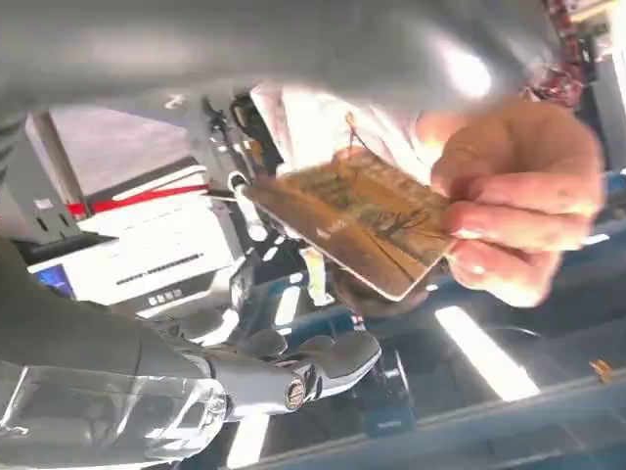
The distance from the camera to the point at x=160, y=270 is 593 centimeters.
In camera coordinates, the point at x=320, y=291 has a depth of 211 centimeters.
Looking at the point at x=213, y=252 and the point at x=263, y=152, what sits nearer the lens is the point at x=263, y=152.
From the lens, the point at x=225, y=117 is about 216 centimeters away.
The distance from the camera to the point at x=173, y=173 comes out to 532 centimeters.
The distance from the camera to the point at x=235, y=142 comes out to 216 centimeters.
